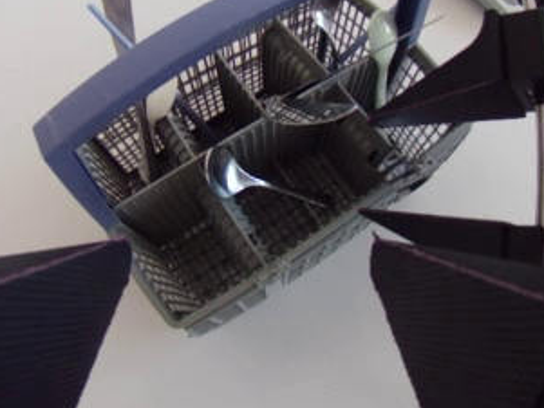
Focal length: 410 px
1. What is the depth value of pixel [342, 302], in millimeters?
318 mm, roughly.
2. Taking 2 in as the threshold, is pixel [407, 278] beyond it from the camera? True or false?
true
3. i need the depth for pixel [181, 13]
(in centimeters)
It's roughly 40.0 cm from the lens.
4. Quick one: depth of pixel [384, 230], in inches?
Roughly 13.1 in.
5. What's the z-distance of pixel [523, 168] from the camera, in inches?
Its depth is about 13.8 in.
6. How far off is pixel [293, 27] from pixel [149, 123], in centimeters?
Close to 12.8 cm.
